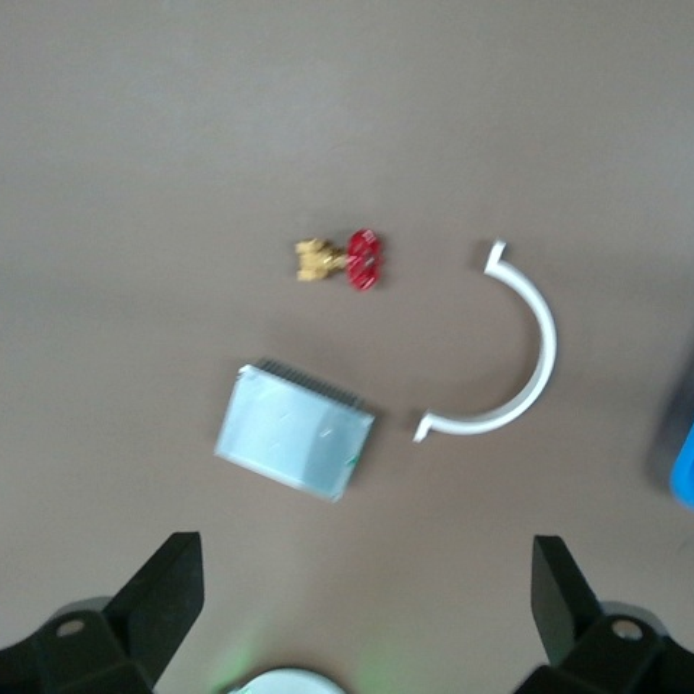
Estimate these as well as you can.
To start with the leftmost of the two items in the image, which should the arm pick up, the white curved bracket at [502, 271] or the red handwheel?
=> The red handwheel
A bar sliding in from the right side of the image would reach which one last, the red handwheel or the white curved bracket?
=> The red handwheel
